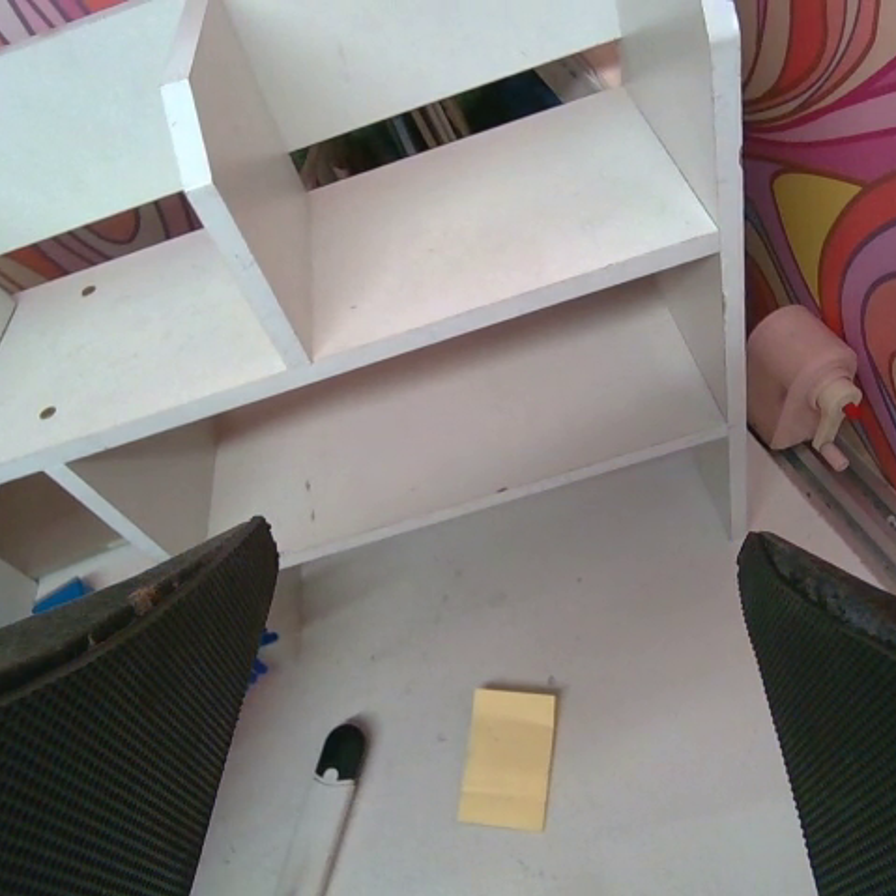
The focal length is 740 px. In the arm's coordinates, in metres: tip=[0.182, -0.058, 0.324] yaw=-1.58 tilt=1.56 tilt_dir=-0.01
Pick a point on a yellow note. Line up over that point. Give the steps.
Yellow note: pixel (505, 777)
Where the gripper would land: (663, 864)
Gap right in the picture ≈ -0.085 m
Gap up in the picture ≈ 0.049 m
Picture right, in the arm's axes = (cos(yaw), sin(yaw)) = (cos(-1.58), sin(-1.58)) = (-0.009, -1.000)
Picture up, in the arm's axes = (-sin(yaw), cos(yaw)) = (1.000, -0.009)
Move = gap right * picture right + gap up * picture up = -0.085 * (-0.009, -1.000) + 0.049 * (1.000, -0.009) = (0.050, 0.085) m
New position = tip + move = (0.182, -0.058) + (0.050, 0.085) = (0.232, 0.027) m
Length of the move = sqrt(0.050^2 + 0.085^2) = 0.099 m
Lined up before moving (within 0.02 m)? 0.099 >= 0.02, so no
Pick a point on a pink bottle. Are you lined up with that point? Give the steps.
Pink bottle: pixel (801, 369)
Where the gripper would land: (663, 864)
Gap right in the picture ≈ 0.129 m
Gap up in the picture ≈ 0.273 m
Picture right, in the arm's axes = (cos(yaw), sin(yaw)) = (cos(-1.58), sin(-1.58)) = (-0.009, -1.000)
Picture up, in the arm's axes = (-sin(yaw), cos(yaw)) = (1.000, -0.009)
Move = gap right * picture right + gap up * picture up = 0.129 * (-0.009, -1.000) + 0.273 * (1.000, -0.009) = (0.272, -0.131) m
New position = tip + move = (0.182, -0.058) + (0.272, -0.131) = (0.454, -0.189) m
Length of the move = sqrt(0.272^2 + (-0.131)^2) = 0.302 m
Lined up (within 0.02 m)? 0.302 >= 0.02, so no
